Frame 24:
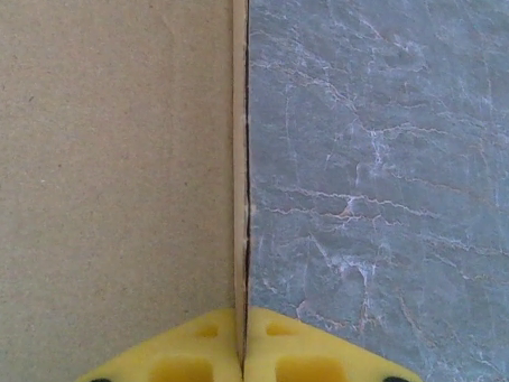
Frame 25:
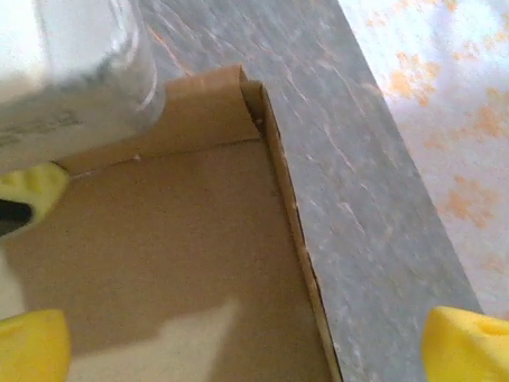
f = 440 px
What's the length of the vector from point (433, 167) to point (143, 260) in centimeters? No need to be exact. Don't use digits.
Thirty-nine centimetres.
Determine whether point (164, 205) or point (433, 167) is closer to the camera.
Point (164, 205).
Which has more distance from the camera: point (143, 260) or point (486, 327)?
Point (143, 260).
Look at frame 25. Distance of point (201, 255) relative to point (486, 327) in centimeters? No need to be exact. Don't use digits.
Ten centimetres.
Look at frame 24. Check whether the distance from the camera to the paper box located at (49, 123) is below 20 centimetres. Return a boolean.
True
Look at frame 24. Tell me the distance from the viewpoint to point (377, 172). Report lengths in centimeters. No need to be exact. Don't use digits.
Twenty-two centimetres.
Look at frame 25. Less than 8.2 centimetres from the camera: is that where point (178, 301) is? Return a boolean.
False
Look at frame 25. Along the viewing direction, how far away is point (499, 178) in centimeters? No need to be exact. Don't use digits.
Forty-four centimetres.
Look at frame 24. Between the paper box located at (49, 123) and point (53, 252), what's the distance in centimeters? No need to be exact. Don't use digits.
Four centimetres.
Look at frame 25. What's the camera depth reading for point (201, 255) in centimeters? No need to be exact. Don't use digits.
Sixteen centimetres.
